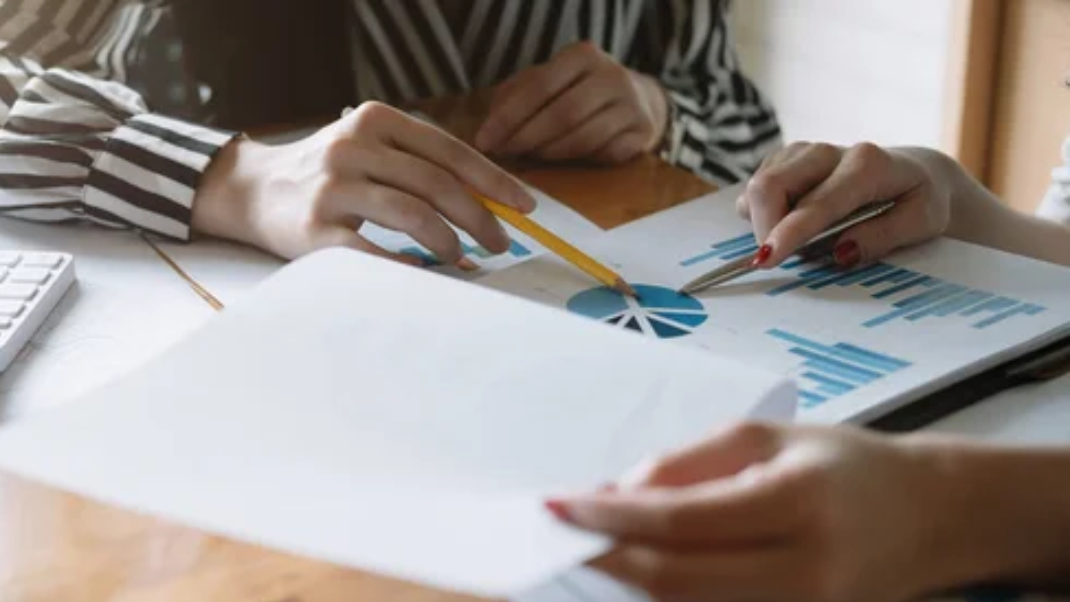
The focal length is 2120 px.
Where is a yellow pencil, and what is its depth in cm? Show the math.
Position in the image: (559, 247)
Edges: (477, 194), (633, 293)
Size in the image = sqrt((633 - 477)^2 + (293 - 194)^2) = 185 px
Physical size: about 8.5 cm
Depth = focal length * physical size / size in the image = 2120 * 8.5 / 185 = 97.4 cm
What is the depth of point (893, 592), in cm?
71.6
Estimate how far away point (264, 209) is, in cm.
101.6
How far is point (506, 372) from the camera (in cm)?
77.9
